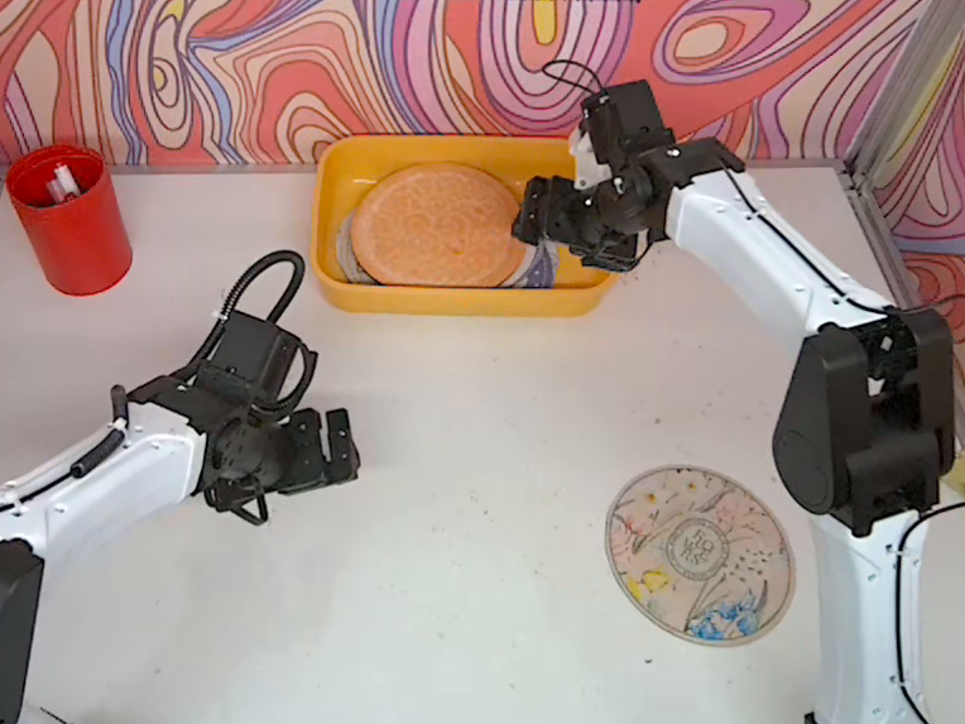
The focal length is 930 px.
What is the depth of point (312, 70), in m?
1.156
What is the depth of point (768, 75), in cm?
116.0
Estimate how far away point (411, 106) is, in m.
1.203
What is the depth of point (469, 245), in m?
1.112
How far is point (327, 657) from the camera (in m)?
0.849
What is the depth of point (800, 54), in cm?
114.1
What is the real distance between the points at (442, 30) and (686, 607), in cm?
68.5
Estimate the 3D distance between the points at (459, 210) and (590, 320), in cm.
20.8
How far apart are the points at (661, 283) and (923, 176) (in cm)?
36.1
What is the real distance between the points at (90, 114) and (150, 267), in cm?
23.4
